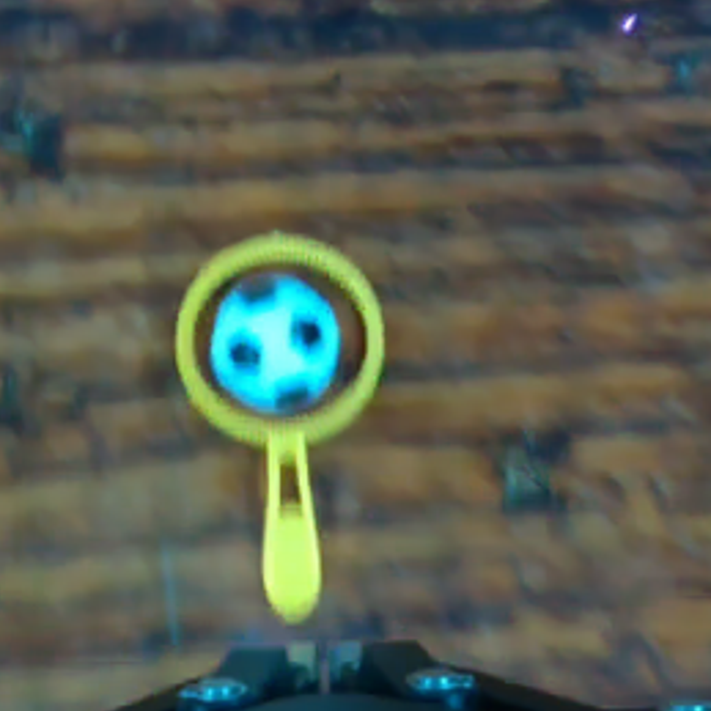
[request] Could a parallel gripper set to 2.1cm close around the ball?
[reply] no
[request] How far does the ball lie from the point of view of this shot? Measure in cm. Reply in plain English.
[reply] Roughly 33.0cm from the viewpoint.
